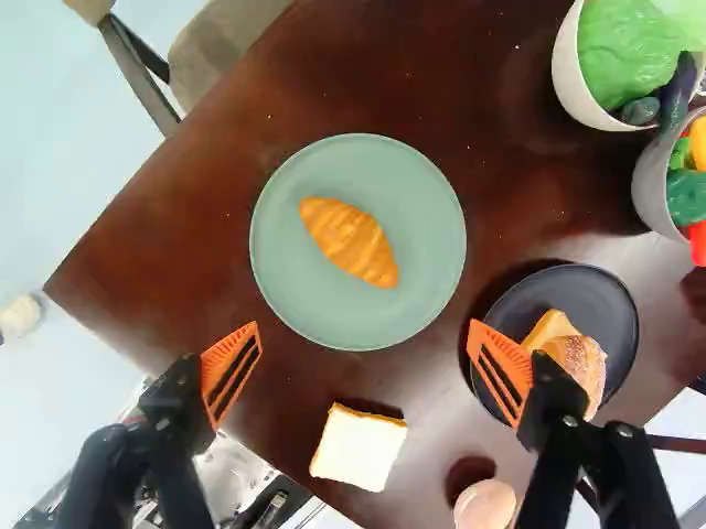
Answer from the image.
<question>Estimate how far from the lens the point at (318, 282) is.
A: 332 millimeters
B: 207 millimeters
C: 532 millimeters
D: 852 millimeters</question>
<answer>A</answer>
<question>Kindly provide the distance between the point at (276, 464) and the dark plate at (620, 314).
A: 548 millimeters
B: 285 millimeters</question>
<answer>A</answer>
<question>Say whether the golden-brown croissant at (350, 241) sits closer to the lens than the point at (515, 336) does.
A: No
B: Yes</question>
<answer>B</answer>
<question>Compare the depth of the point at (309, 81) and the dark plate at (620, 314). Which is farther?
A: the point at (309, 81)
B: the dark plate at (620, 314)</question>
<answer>B</answer>
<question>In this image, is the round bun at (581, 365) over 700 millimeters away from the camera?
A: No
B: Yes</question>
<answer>A</answer>
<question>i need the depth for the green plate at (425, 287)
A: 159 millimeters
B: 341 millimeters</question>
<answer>B</answer>
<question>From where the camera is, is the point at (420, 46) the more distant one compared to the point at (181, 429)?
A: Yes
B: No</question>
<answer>A</answer>
